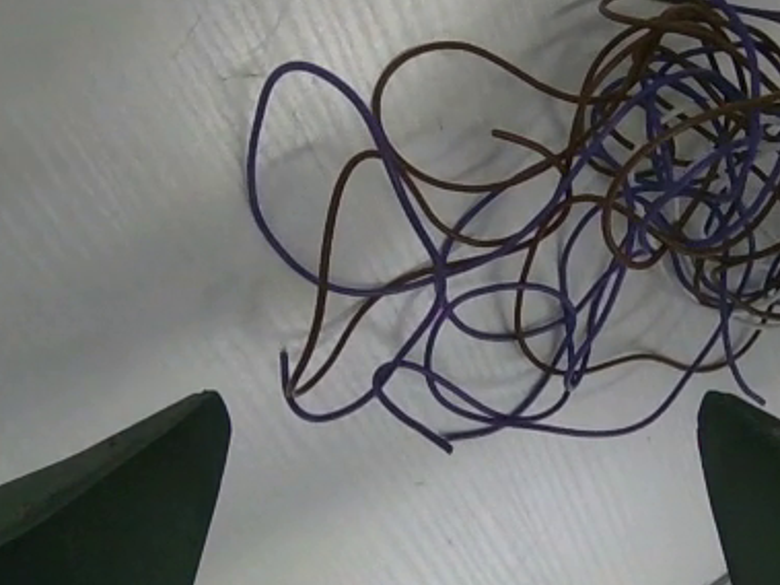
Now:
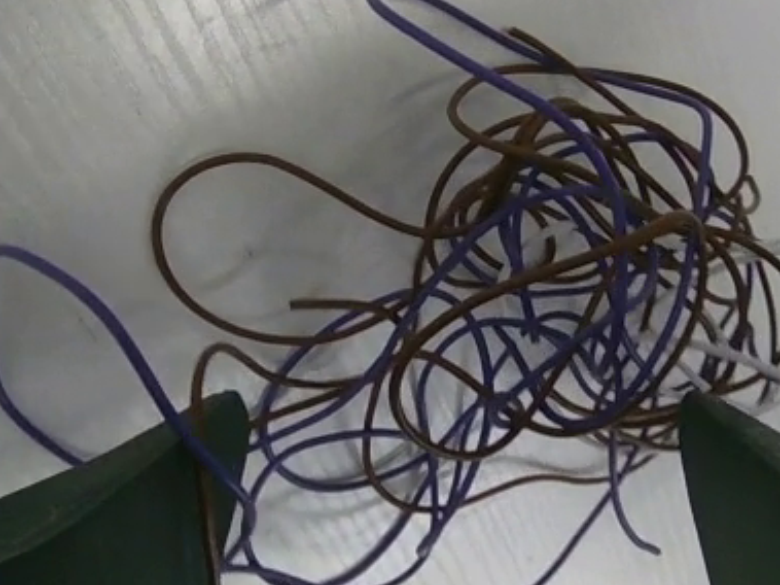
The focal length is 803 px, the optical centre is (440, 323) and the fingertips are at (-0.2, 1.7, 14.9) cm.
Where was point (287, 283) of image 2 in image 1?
[468, 150]
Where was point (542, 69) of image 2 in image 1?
out of view
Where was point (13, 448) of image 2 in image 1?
[268, 282]
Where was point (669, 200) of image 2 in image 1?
[771, 87]
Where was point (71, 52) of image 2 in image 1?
out of view
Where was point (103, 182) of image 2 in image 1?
[349, 55]
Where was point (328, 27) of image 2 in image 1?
out of view
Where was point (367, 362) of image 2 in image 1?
[531, 215]
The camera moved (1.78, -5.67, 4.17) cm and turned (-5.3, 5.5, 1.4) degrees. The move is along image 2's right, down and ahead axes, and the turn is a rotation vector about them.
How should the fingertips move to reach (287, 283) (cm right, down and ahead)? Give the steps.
Same point in image 1: (468, 150)
Lens distortion: small
With the camera's turn undone = (468, 150) rotated by (5.3, -5.5, -1.4) degrees = (385, 70)
Parallax in y = 70 - 283 = -213 px
Pixels from centre = 70 - 323 = -253 px
Depth = (focal length * move down - pixels from centre * move ahead) / parallax = (803 * (-5.67) - (-253) * 4.17) / (-213) = (-4553.01 - (-1055.01)) / (-213) = -3498 / (-213) = 16.4 cm
Right of the camera = (x - centre x) * depth / focal length = (287 - 440) * 16.4 / 803 = -3.1 cm
Down from the camera = (y - centre y) * depth / focal length = (283 - 323) * 16.4 / 803 = -0.8 cm
From the fingertips = (right, down, depth) - fingertips = (-3.1, -0.8, 16.4) - (-0.2, 1.7, 14.9) = (-2.9, -2.5, 1.5) cm
Is that point where the fingertips would close? no
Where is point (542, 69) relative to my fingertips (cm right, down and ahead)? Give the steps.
Same point in image 1: out of view, so can't triangulate
Estimated depth: about 17.7 cm
Right of the camera = (x - centre x) * depth / focal length = (542 - 440) * 17.7 / 803 = 2.2 cm
Down from the camera = (y - centre y) * depth / focal length = (69 - 323) * 17.7 / 803 = -5.6 cm
From the fingertips = (right, down, depth) - fingertips = (2.2, -5.6, 17.7) - (-0.2, 1.7, 14.9) = (2.4, -7.3, 2.8) cm
Is that point where the fingertips would close? no
